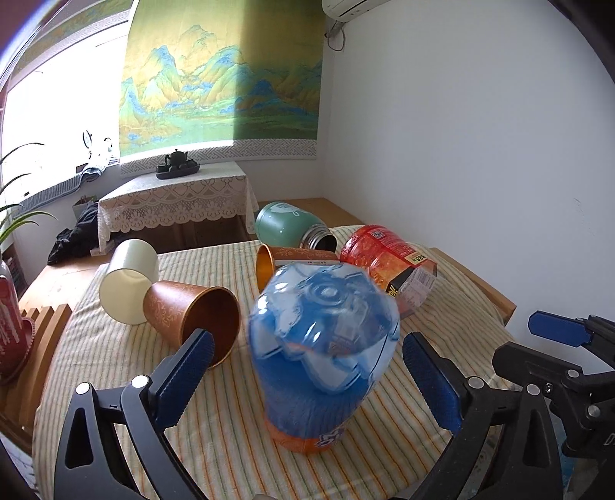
Query: is the blue plastic cup located at (323, 354) nearer to camera compared to the striped tablecloth located at (231, 454)
Reply YES or NO.
Result: YES
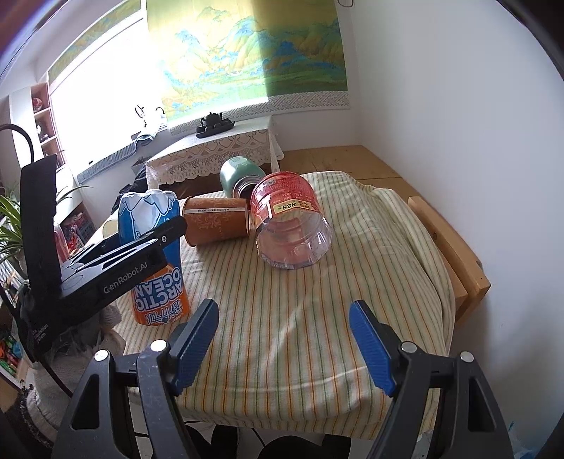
Query: is the blue-and-orange cup located at (160, 296) nearer to camera compared to the tablecloth located at (282, 318)
Reply YES or NO.
Result: YES
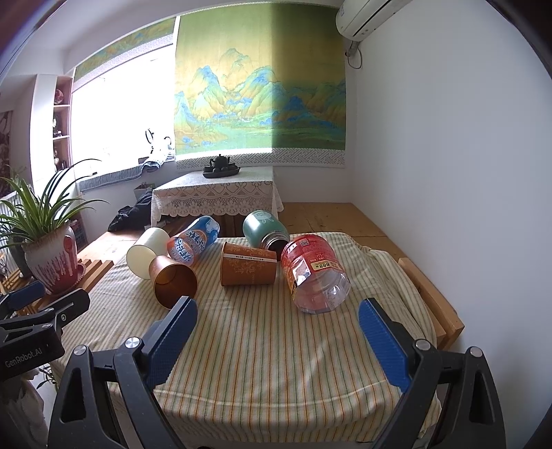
Query: is the spot at pixel (365, 238) nearer to camera compared to the blue bottle located at (193, 244)
Reply YES or NO.
Result: NO
